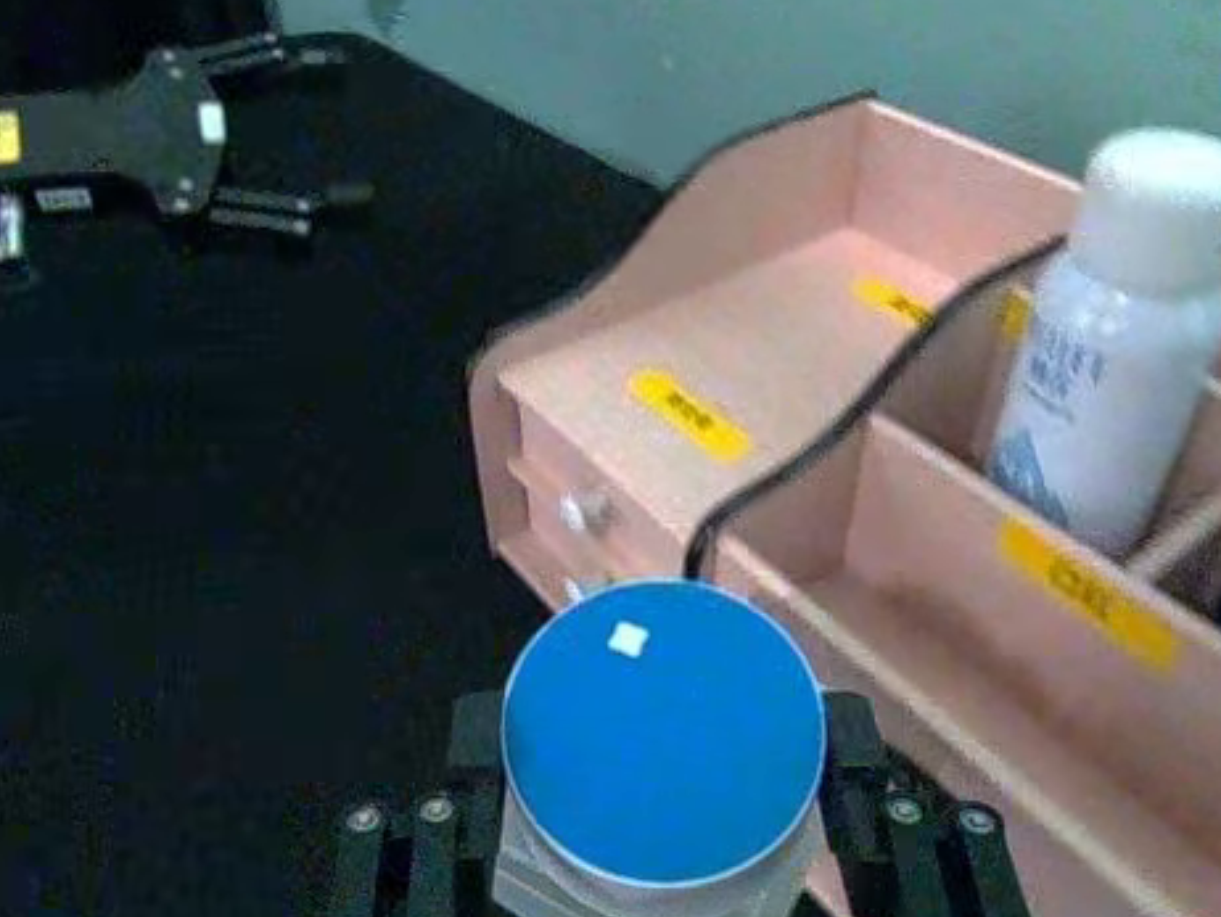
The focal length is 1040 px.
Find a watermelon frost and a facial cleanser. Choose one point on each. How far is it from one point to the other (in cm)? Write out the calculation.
Watermelon frost: pixel (662, 749), depth ~ 14.6 cm
Facial cleanser: pixel (1124, 334), depth ~ 23.9 cm
Gap in the image plane ~ 12.8 cm
Depth gap = 23.9 - 14.6 = 9.3 cm
Distance = sqrt(gap in the image plane**2 + depth gap**2) = sqrt(12.8**2 + 9.3**2) = 15.8 cm
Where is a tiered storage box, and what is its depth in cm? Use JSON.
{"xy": [754, 334], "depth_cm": 37.0}
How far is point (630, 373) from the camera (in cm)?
35.1
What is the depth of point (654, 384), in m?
0.346
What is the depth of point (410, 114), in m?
0.741
